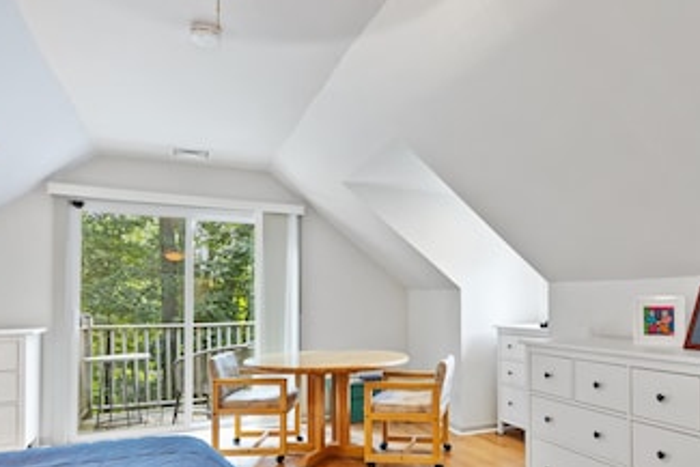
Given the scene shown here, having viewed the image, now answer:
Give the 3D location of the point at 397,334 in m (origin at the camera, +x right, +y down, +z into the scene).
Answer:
(0.52, 1.04, 5.53)

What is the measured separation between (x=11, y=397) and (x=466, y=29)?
3717 millimetres

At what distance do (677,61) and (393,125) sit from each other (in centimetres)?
170

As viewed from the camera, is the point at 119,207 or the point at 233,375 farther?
the point at 119,207

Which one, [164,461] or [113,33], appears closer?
[164,461]

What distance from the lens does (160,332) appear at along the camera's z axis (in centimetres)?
506

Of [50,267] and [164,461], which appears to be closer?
[164,461]

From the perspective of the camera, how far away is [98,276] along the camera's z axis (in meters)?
4.91

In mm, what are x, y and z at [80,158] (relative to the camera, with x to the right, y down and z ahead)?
(-1937, -527, 4698)

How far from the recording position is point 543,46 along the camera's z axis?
77.7 inches

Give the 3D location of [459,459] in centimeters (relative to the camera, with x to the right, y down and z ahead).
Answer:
(78, 159, 365)

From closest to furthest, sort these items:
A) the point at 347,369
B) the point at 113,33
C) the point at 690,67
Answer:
the point at 690,67
the point at 113,33
the point at 347,369

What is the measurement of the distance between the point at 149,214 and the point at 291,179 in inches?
46.5

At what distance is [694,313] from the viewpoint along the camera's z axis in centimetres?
215

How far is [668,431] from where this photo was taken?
1.85 meters

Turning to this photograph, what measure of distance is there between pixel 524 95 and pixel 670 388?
1.31 m

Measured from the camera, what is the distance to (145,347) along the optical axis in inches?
199

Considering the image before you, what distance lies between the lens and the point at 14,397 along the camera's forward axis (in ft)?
13.2

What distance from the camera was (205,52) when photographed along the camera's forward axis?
2861 millimetres

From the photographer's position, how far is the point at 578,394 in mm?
2355

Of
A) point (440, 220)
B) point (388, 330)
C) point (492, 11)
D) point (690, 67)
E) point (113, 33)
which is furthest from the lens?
point (388, 330)

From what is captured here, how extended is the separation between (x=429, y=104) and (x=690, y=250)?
1.41m

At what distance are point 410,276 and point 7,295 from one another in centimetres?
308
